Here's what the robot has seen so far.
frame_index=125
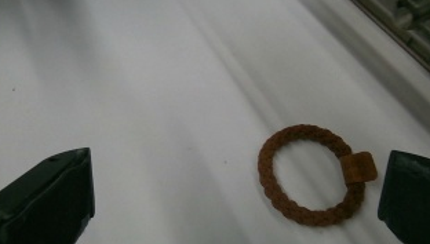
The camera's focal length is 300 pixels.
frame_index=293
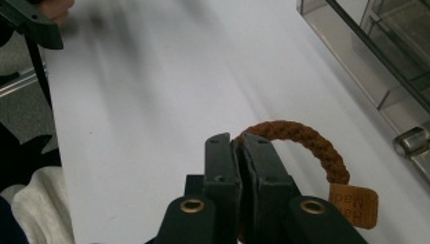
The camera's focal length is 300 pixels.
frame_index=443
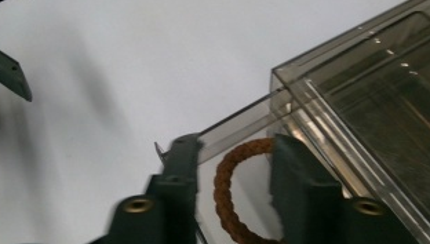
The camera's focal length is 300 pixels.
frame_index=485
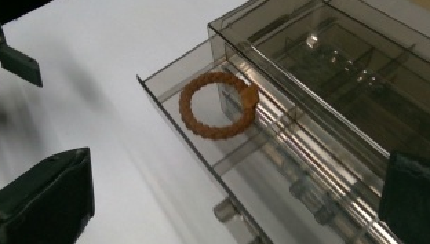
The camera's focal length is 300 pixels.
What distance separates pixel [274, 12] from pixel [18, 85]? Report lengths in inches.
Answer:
approx. 12.3 in
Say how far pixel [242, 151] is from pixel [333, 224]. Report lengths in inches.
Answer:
approx. 3.9 in
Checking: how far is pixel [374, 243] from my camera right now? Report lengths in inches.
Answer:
approx. 7.8 in
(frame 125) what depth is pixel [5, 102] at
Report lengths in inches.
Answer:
approx. 7.9 in
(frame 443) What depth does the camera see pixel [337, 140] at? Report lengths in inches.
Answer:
approx. 4.6 in
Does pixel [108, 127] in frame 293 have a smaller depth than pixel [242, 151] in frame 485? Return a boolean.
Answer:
false
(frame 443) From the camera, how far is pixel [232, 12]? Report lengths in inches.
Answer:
approx. 11.7 in
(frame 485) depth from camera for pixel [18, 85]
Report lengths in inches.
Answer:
approx. 14.0 in
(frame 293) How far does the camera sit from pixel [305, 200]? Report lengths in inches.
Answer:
approx. 2.8 in
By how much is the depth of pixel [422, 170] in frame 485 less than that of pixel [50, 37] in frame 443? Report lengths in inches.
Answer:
9.6 in
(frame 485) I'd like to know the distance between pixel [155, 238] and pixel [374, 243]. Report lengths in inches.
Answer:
approx. 6.2 in
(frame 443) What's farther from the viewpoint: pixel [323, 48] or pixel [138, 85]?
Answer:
pixel [138, 85]
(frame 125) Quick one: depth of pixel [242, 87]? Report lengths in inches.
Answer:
approx. 7.3 in
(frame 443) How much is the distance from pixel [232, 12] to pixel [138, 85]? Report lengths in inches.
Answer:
approx. 4.6 in
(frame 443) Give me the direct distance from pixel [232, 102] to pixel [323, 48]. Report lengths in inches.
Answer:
approx. 4.8 in
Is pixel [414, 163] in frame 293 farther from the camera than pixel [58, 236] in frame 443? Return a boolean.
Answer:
false
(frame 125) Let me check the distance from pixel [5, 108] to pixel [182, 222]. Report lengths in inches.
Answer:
approx. 5.8 in
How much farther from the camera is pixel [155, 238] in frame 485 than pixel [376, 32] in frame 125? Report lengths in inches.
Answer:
1.6 in
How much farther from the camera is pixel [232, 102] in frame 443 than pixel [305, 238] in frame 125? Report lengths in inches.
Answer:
4.2 in
